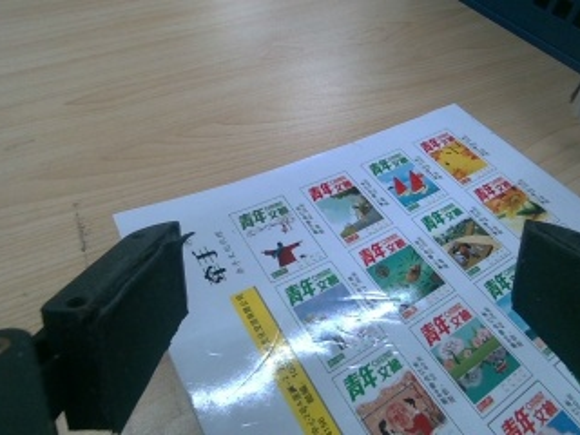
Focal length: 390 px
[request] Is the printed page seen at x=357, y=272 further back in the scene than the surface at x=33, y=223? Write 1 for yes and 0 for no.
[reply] 0
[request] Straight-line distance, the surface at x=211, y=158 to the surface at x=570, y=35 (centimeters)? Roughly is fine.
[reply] 27 centimeters
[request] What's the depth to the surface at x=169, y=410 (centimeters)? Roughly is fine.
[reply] 13 centimeters
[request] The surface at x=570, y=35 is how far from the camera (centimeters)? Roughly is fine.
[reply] 27 centimeters
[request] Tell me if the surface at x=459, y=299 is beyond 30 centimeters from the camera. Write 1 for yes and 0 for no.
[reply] 0
